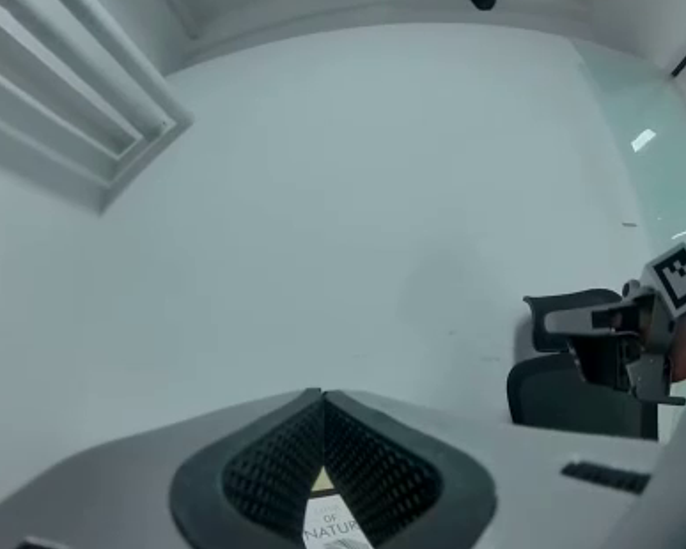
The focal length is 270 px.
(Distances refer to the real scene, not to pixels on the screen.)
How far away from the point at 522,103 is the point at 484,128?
0.26m

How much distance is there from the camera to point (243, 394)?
80.4 centimetres

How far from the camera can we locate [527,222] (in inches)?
31.90

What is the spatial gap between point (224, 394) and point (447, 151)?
1.16m

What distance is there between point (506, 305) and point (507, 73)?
3.408ft

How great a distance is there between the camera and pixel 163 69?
125.6 centimetres

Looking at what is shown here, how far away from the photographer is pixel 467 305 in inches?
30.87

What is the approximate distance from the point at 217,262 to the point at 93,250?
791mm

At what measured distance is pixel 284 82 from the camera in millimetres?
1060

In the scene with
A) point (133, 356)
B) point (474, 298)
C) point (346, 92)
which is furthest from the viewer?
point (346, 92)

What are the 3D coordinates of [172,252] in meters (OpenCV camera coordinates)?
(-0.679, -0.086, 0.948)

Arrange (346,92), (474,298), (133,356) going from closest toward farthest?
(474,298) → (133,356) → (346,92)

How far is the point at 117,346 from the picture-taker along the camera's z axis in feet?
2.92

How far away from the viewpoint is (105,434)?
811 mm

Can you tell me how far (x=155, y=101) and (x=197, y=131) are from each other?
241 millimetres

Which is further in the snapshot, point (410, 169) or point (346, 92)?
point (346, 92)

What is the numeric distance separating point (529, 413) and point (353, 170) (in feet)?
2.93

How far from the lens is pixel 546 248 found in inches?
30.94

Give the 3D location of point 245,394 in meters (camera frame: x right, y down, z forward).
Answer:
(-0.315, 0.396, 0.804)

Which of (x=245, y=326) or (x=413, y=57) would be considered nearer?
(x=245, y=326)

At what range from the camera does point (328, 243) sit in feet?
2.88

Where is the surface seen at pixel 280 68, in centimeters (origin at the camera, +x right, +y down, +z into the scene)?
(-29.1, -101.5, 108.6)

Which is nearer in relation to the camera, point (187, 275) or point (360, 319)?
point (360, 319)
